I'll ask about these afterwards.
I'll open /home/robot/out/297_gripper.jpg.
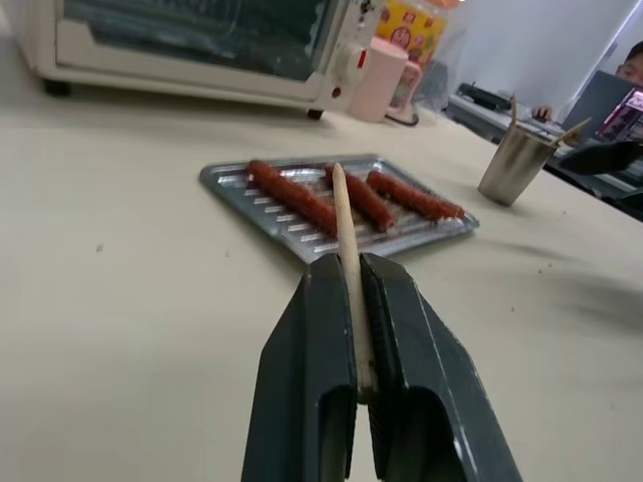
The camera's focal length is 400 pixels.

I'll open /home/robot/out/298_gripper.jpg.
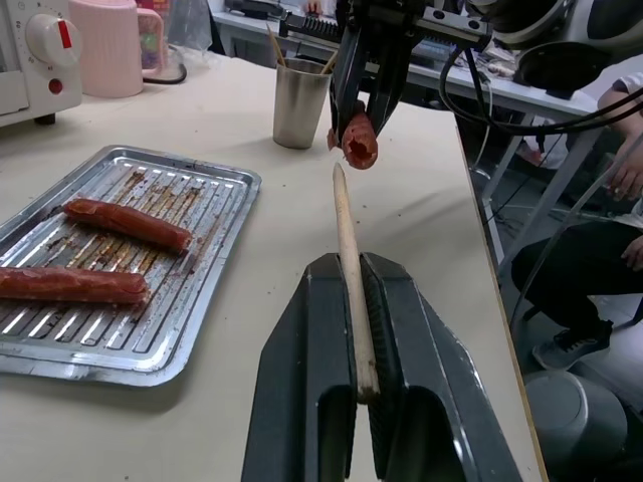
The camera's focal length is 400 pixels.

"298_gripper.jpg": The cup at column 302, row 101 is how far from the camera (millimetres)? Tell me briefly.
Approximately 433 mm.
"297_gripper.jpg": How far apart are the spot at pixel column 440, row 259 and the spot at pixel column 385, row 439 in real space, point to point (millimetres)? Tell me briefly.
Close to 261 mm.
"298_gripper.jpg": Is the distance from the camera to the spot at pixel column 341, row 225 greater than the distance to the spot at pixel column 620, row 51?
Nope
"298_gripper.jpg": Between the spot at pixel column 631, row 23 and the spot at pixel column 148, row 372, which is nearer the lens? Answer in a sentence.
That would be the spot at pixel column 148, row 372.
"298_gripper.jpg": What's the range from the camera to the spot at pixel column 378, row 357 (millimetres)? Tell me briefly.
Maybe 69 mm.
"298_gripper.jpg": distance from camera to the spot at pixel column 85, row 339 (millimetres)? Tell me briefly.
200 mm, roughly.
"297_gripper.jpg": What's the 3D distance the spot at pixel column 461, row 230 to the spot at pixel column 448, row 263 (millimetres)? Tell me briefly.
Around 62 mm, point to point.
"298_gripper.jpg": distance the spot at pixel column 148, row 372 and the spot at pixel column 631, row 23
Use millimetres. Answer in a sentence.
My estimate is 380 mm.
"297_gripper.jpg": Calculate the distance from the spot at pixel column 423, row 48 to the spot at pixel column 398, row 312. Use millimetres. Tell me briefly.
Approximately 725 mm.
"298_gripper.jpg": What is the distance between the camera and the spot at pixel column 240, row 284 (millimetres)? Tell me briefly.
259 mm or so.
